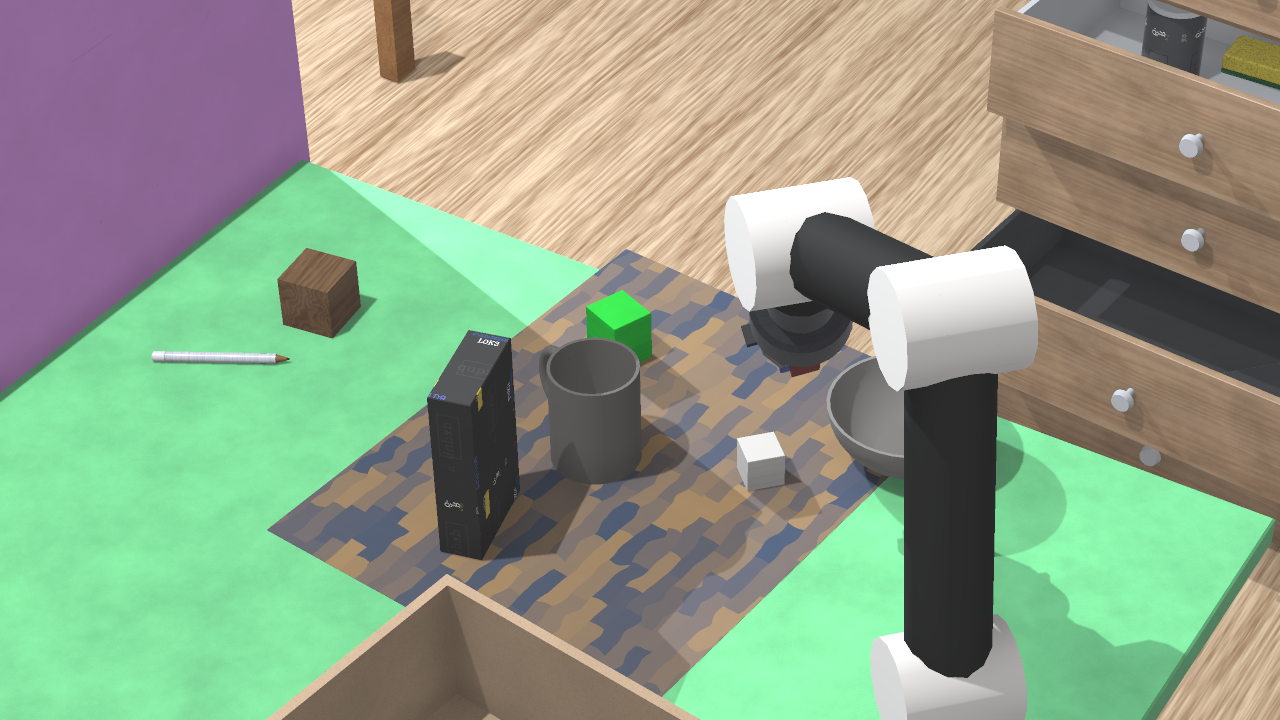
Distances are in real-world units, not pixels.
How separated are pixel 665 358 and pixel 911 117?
1781mm

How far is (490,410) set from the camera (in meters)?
2.09

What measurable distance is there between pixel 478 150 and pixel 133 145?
1.64 metres

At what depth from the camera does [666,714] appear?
1842 millimetres

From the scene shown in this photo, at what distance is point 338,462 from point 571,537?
0.750 feet

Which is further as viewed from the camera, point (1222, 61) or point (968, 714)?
point (1222, 61)

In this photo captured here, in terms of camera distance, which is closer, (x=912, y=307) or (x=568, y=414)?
(x=912, y=307)

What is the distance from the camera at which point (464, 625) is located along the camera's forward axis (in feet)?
6.43

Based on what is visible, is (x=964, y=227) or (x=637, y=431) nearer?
(x=637, y=431)

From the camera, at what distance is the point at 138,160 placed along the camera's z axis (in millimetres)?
2386

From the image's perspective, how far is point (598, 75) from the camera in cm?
415.2

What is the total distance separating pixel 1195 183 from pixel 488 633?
4.538 feet

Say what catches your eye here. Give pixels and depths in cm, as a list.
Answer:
- pen (217, 357): 234.8 cm

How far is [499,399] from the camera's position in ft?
6.91

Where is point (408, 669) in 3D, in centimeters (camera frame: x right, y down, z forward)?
(-17.5, 23.5, 194.9)

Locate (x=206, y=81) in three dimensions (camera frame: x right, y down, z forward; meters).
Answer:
(-0.410, -0.264, 2.435)

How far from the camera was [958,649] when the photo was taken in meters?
1.72

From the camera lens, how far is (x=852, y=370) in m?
2.25
